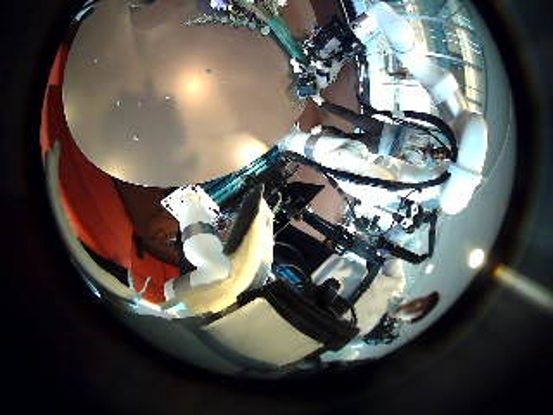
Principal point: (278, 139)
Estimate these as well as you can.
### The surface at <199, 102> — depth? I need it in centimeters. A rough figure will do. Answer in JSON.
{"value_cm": 26}

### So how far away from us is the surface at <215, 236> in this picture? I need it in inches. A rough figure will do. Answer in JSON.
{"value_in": 10}

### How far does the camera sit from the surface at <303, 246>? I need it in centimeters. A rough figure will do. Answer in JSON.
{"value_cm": 61}

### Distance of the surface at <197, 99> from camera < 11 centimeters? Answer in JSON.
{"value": false}

